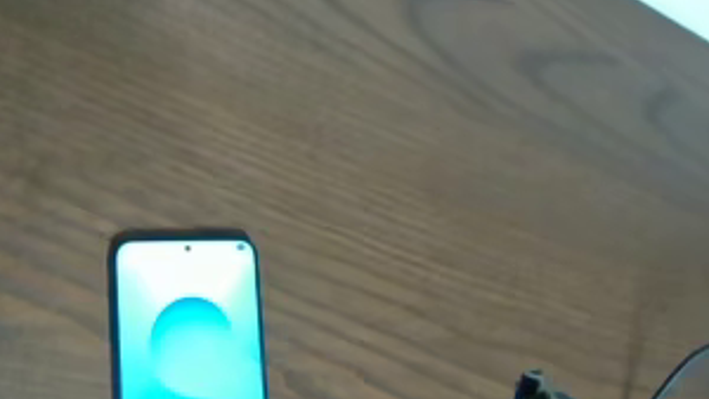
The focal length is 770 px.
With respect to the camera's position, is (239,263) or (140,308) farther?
(239,263)

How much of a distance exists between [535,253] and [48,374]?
319 millimetres

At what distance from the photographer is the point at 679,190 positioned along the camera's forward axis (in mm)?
634

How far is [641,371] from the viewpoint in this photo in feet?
1.84

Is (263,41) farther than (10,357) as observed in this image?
Yes

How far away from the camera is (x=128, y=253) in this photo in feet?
1.11

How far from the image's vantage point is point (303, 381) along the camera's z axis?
0.39 metres

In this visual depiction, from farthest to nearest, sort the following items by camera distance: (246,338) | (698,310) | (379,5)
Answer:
(698,310) > (379,5) > (246,338)

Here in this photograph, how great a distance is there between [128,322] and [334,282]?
0.398ft

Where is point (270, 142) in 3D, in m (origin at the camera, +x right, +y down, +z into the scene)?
(-0.046, -0.030, 0.407)

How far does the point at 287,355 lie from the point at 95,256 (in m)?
0.11

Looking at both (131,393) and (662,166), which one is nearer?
(131,393)

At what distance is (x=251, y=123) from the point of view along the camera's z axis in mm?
401

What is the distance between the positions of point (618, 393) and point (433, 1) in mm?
282

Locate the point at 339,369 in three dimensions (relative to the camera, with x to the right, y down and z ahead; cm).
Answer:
(-1.0, 8.8, 40.8)

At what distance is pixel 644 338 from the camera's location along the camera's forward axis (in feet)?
1.87

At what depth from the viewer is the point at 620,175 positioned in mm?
591

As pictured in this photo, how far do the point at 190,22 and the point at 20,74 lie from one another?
0.317ft

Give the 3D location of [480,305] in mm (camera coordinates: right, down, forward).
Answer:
(72, 63, 480)

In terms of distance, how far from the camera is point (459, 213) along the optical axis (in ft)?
1.59

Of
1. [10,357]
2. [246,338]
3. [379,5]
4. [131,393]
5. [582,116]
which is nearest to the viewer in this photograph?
[10,357]

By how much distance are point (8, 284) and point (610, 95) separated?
45.8 centimetres

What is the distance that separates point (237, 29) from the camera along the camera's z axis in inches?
15.98
